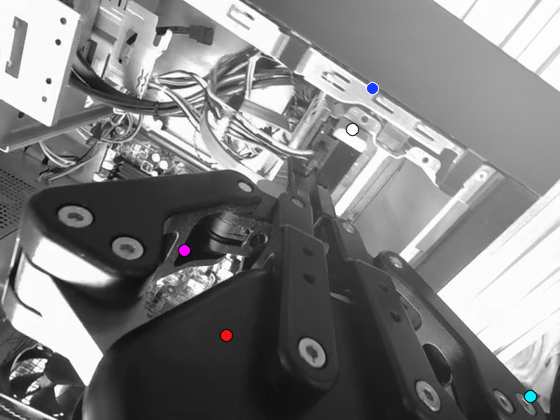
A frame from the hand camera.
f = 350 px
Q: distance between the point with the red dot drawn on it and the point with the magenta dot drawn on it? 1.8 inches.
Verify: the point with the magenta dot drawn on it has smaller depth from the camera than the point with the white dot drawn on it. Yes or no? Yes.
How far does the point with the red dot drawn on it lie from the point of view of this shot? 2.7 inches.
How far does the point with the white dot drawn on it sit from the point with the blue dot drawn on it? 0.9 inches.
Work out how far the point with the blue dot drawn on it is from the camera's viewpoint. 5.8 inches.
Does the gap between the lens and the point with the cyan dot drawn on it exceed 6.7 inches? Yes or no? No.
